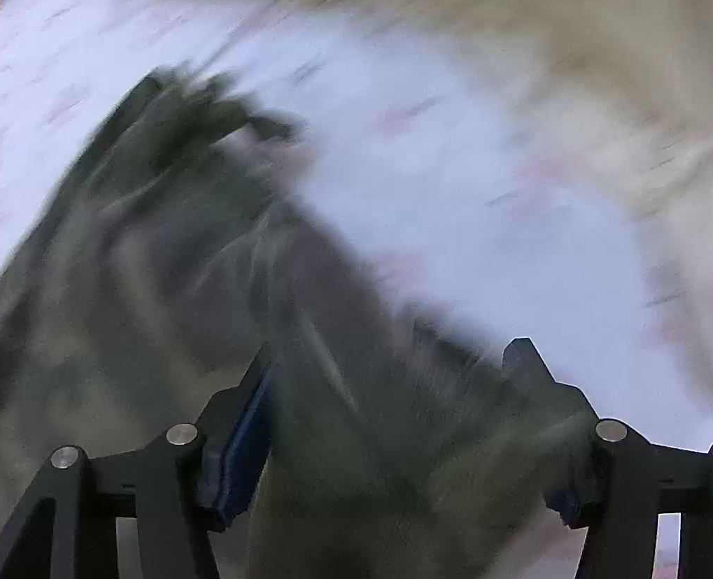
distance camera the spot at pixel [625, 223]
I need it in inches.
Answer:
5.9 in
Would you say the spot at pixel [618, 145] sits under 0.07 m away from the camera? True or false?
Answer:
false
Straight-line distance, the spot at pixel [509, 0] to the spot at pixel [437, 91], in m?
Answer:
0.069 m
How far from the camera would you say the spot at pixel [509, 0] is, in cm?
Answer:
17.9 cm
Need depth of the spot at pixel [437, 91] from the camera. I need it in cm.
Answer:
19.1 cm
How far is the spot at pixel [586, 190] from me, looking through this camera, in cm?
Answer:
16.0 cm
